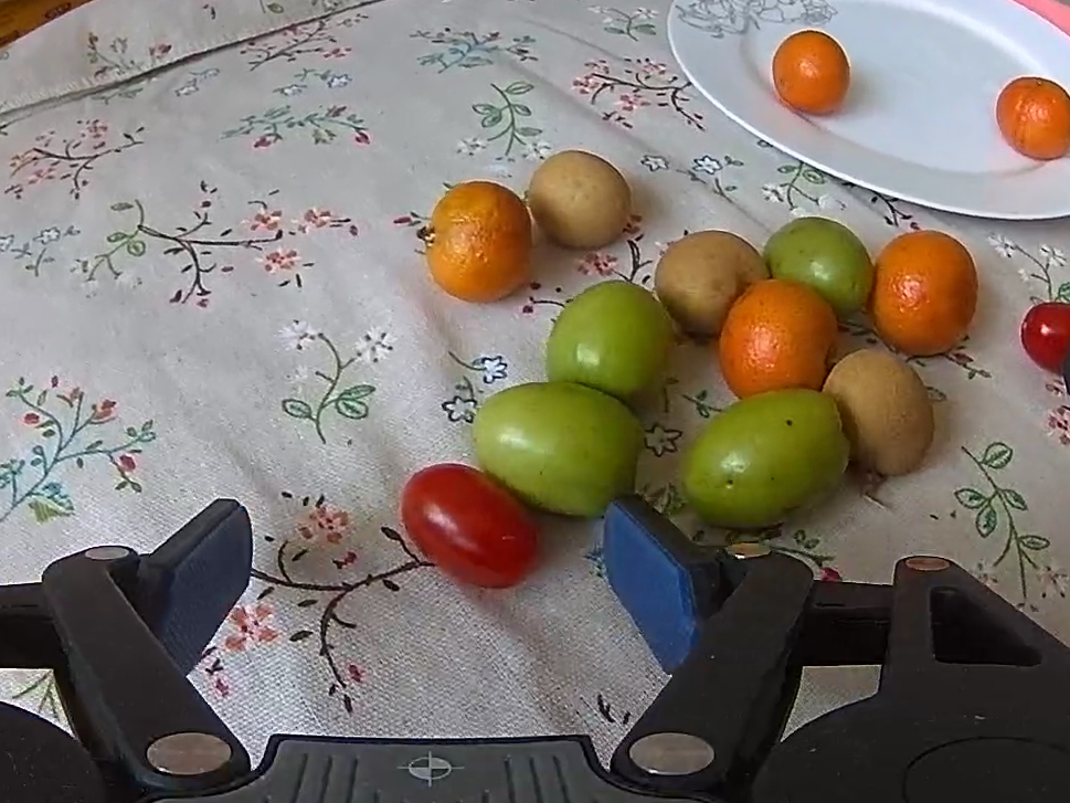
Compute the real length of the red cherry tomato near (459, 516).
3.0 centimeters
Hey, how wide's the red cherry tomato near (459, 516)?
2.0 centimeters
